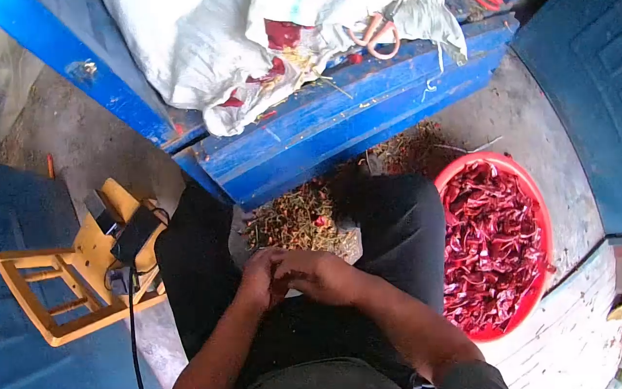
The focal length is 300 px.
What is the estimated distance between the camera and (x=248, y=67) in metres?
0.417

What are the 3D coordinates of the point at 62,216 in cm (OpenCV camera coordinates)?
(-90.1, 6.2, 81.0)

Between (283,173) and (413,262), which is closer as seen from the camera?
(413,262)

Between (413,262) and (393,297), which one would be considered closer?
(393,297)

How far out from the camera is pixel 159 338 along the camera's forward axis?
35.96 inches

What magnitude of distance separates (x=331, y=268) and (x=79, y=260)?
679 mm

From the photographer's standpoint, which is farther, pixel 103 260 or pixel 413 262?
pixel 103 260

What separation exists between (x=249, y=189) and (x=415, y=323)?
0.425m

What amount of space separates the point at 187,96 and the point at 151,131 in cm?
7.7

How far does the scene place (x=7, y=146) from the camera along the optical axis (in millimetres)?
982

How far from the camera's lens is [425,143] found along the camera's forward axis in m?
1.092

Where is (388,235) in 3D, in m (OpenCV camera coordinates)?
(0.148, 0.074, 0.544)

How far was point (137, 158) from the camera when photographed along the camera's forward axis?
3.288 feet

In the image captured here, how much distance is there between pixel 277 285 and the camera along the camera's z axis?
1.661 feet

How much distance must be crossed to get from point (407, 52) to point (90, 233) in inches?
34.86

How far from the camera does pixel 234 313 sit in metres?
0.459

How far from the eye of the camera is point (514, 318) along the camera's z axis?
0.844m

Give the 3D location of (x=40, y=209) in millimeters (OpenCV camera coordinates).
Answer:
(-980, 29, 755)

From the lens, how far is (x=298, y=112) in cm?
47.7

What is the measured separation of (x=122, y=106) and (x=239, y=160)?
23.3cm

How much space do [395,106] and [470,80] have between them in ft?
1.061
